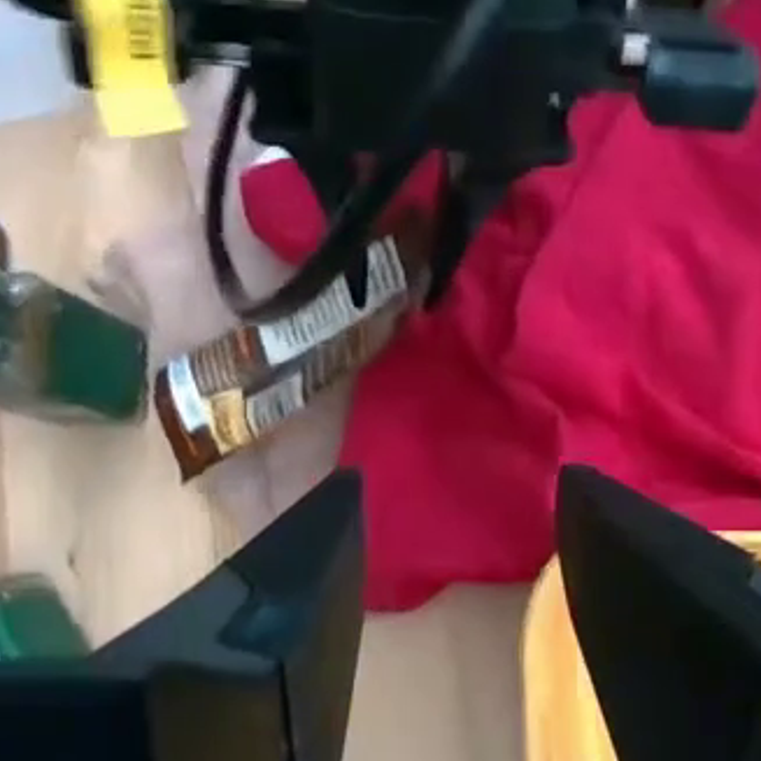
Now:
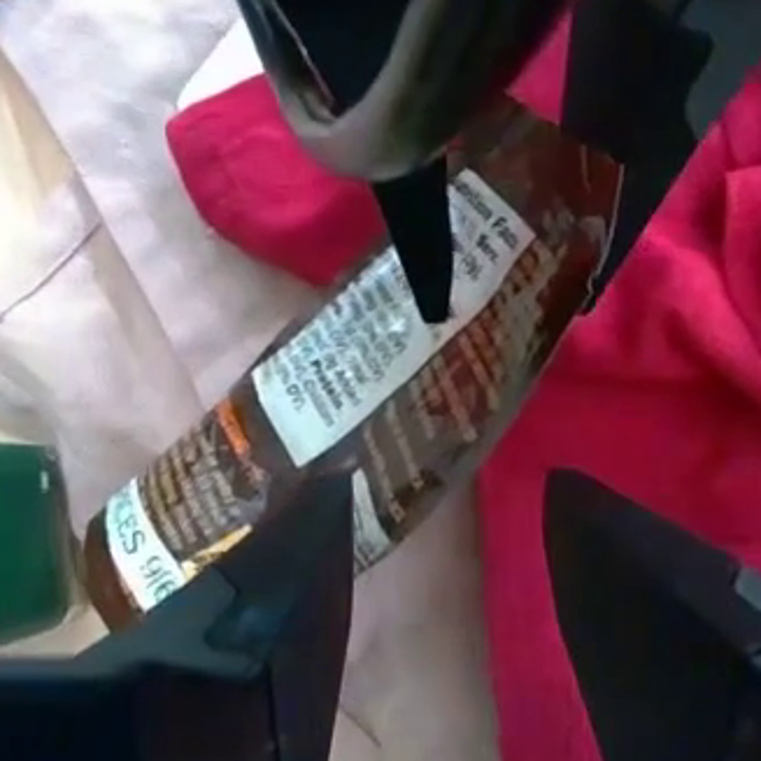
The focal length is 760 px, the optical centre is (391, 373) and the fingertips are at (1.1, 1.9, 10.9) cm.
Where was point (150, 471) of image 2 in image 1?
[195, 352]
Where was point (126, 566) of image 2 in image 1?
[176, 393]
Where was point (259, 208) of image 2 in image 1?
[281, 226]
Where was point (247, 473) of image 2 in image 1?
[245, 363]
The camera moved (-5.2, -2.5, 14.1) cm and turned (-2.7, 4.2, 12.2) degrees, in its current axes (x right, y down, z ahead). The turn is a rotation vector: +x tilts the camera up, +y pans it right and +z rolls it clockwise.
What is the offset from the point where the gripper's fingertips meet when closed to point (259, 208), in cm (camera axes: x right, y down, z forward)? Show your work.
In image 1: (281, 226)
Lens distortion: small
Corrected for the turn = (281, 226) rotated by (2.7, -4.2, -12.2) degrees = (189, 220)
Disparity in x = 189 − 259 = -70 px
Pixels from centre = 189 − 391 = -202 px
Depth = (focal length × move right − pixels from centre × move ahead) / disparity = (760 × (-5.2) − (-202) × 14.1) / (-70) = (-3952 − (-2848.2)) / (-70) = -1103.8 / (-70) = 15.8 cm
Right of the camera = (x − centre x) × depth / focal length = (259 − 391) × 15.8 / 760 = -2.7 cm
Down from the camera = (y − centre y) × depth / focal length = (208 − 373) × 15.8 / 760 = -3.4 cm
Offset = (right, down, depth) − fingertips = (-2.7, -3.4, 15.8) − (1.1, 1.9, 10.9) = (-3.8, -5.3, 4.9) cm
Would closing now pinch that exact spot? no
